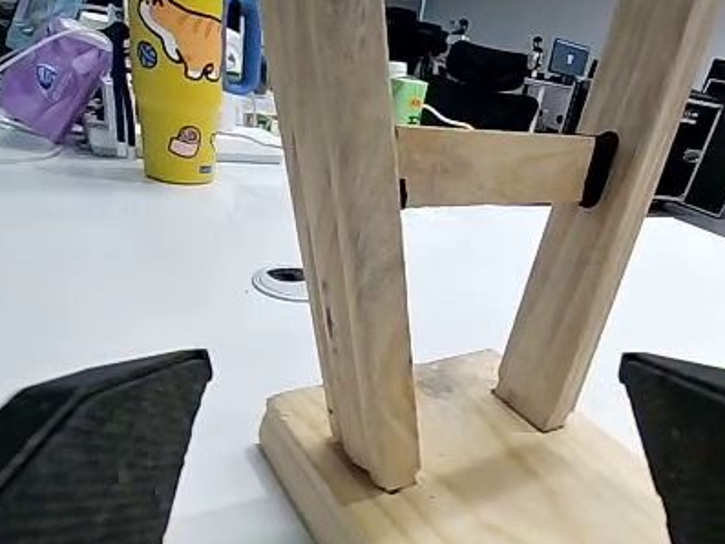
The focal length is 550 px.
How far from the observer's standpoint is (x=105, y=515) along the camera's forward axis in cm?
6.7

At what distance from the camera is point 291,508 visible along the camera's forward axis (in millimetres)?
205

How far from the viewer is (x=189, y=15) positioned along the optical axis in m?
0.542

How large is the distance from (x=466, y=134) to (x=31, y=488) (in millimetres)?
154

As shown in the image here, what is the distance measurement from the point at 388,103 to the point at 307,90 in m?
0.020

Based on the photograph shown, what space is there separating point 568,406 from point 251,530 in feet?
0.464

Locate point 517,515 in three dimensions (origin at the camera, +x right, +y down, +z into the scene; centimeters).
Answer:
(5.5, 8.6, 18.4)

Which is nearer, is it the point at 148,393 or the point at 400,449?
the point at 148,393

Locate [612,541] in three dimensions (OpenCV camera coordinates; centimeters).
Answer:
(8.7, 9.3, 17.8)

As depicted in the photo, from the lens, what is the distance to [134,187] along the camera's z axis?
564mm

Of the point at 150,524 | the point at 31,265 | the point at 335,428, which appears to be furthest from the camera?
the point at 31,265

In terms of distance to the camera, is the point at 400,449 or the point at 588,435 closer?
the point at 400,449

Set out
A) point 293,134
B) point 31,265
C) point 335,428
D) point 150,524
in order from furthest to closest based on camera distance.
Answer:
1. point 31,265
2. point 335,428
3. point 293,134
4. point 150,524

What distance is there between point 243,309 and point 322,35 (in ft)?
0.783

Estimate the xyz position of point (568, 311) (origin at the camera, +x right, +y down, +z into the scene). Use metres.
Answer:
(0.088, 0.017, 0.227)

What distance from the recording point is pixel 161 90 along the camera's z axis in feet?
1.855

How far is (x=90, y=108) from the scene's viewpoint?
64.1cm

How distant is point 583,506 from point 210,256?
32.1cm

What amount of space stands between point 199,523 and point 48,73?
1.920 ft

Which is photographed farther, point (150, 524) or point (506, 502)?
point (506, 502)

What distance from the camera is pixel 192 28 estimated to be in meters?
0.547

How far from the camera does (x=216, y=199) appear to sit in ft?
1.852

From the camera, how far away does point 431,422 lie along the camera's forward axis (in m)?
0.228
